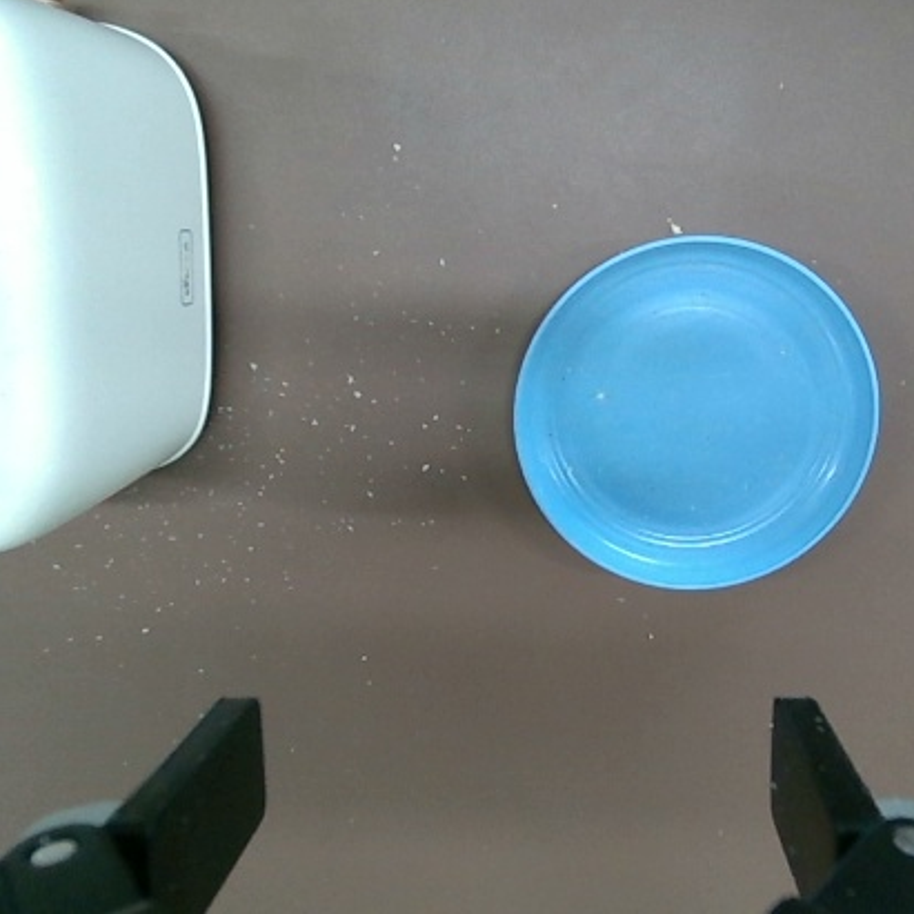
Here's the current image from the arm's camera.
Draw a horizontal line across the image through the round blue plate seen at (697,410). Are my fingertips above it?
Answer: No
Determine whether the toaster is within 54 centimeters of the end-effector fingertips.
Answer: Yes
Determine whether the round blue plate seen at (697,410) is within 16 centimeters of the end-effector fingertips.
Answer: No
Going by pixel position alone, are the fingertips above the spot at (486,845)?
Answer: Yes
